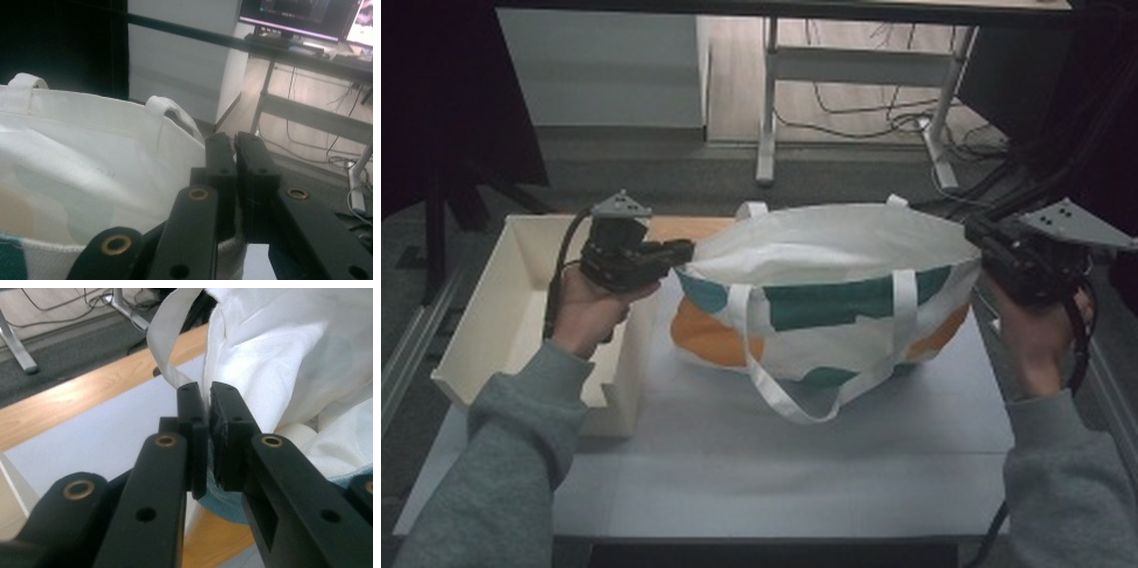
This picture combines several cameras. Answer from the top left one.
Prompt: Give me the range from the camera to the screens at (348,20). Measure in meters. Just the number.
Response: 1.11

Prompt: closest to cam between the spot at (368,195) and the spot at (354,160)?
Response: spot at (368,195)

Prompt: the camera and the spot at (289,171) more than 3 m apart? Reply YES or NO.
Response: NO

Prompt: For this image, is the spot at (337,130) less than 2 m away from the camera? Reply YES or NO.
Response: YES

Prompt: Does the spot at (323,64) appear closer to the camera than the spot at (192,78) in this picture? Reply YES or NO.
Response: YES

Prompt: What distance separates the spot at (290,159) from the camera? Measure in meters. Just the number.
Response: 1.74

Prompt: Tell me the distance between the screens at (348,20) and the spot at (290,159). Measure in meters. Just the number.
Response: 0.94

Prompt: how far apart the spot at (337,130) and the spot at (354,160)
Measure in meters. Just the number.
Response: 0.40

